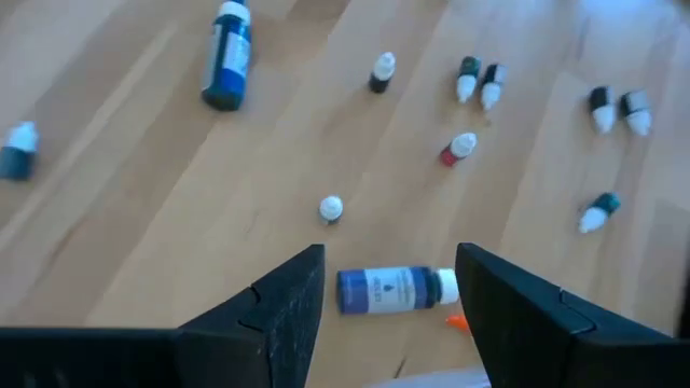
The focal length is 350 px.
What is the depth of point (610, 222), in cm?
34.3
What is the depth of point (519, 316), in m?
0.070
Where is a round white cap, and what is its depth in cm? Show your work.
Location: (446, 273)
Edge pixels: (447, 269), (449, 303)
Size in the image = √((449 - 447)² + (303 - 269)²) = 34 px
Actual size ≈ 2.7 cm
Depth = focal length × actual size / size in the image = 350 × 2.7 / 34 = 27.8 cm
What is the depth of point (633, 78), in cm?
39.1
